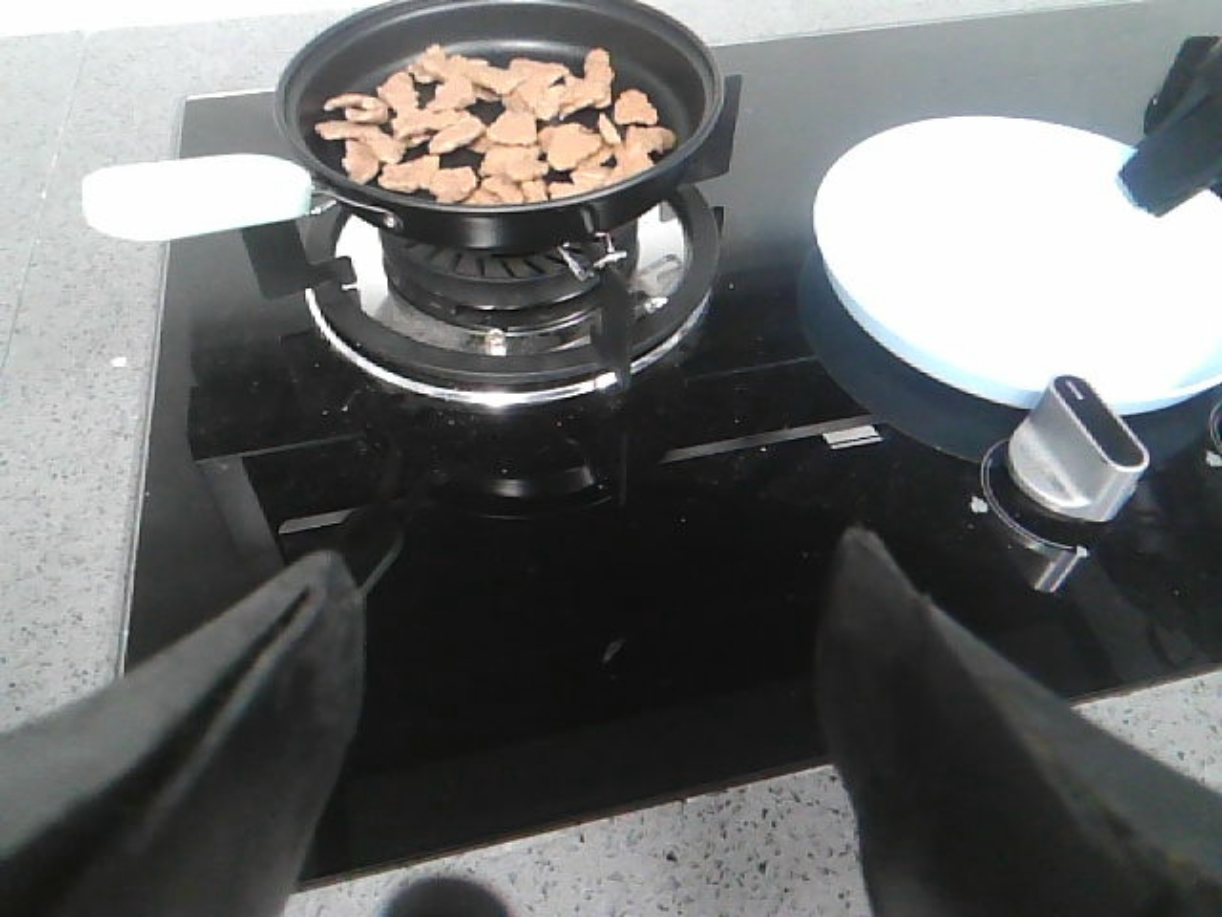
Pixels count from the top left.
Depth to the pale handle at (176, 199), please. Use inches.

Close to 10.1 in.

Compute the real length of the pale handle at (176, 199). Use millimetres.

I'd say 63 mm.

